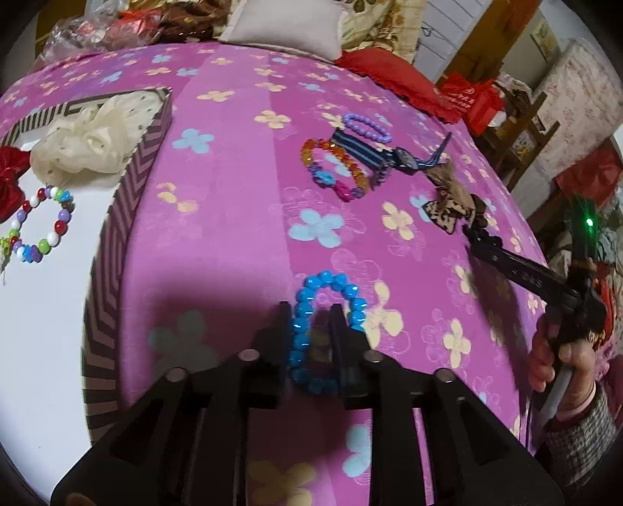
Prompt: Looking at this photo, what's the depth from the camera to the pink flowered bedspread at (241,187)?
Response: 166 millimetres

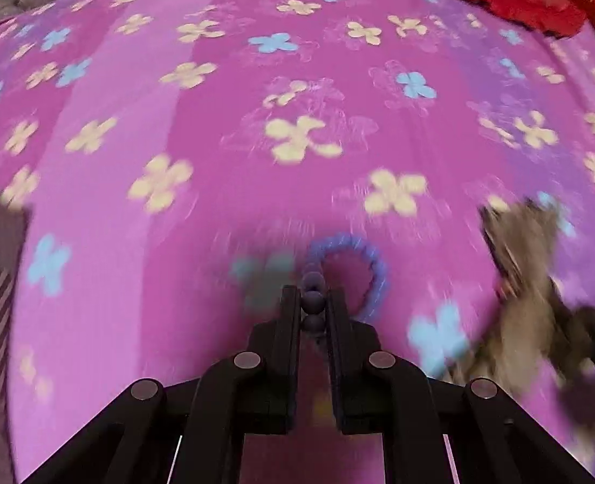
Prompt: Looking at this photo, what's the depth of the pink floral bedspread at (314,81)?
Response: 239 millimetres

